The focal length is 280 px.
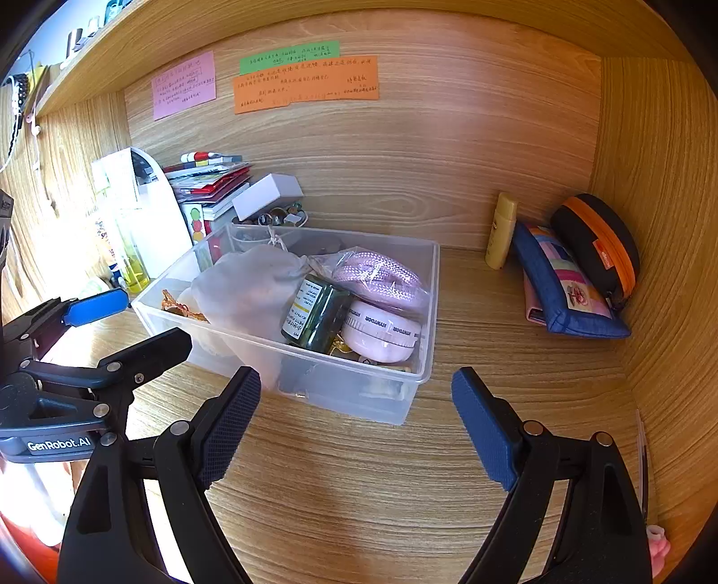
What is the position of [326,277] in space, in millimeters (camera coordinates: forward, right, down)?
(202, -21, -15)

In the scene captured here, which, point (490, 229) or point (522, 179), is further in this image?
point (490, 229)

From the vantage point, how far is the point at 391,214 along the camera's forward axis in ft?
1.25

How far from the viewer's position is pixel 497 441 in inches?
2.46

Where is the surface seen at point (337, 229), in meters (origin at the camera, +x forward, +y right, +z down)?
(0.408, -0.027, -0.104)

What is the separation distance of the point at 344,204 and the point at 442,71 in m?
0.23

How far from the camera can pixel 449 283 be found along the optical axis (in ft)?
1.08

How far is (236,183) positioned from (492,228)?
35.2cm

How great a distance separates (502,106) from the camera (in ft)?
0.82

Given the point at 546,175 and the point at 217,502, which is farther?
the point at 546,175

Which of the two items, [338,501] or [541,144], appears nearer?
[338,501]

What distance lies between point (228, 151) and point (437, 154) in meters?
0.31

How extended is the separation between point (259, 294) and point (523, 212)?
36.1 centimetres

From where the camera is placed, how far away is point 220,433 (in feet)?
0.23

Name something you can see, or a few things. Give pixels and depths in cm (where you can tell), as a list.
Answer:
- white cloth pouch (251, 287): 19.9 cm
- clear plastic bin (430, 318)
- black-orange case (597, 247)
- yellow tube (501, 231): 31.0 cm
- round pink case (381, 332): 19.5 cm
- blue pouch (564, 287): 21.7 cm

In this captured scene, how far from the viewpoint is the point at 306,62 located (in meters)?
0.26

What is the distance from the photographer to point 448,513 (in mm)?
136

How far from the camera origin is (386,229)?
0.40m
